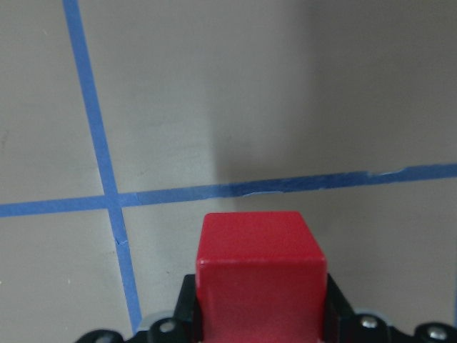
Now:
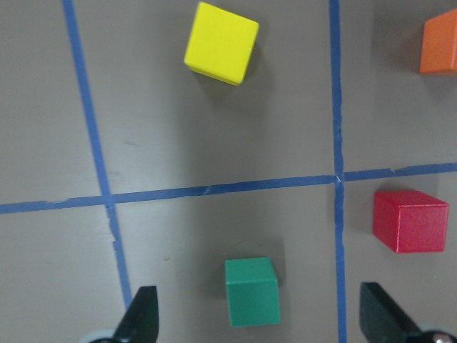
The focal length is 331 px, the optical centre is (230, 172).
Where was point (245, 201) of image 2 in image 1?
out of view
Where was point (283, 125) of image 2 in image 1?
out of view
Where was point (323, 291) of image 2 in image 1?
out of view
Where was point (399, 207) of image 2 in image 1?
out of view
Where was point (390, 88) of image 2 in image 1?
out of view
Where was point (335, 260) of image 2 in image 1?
out of view
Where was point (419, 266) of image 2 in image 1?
out of view
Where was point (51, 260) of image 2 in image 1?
[358, 264]
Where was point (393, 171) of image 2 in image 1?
out of view
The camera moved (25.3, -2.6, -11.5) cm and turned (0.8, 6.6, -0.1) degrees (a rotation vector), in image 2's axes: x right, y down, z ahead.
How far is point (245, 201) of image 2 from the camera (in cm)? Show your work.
In image 1: out of view, so can't triangulate
Estimated depth ≈ 34.6 cm
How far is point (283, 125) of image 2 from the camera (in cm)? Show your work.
In image 1: out of view, so can't triangulate
Estimated depth ≈ 33.1 cm
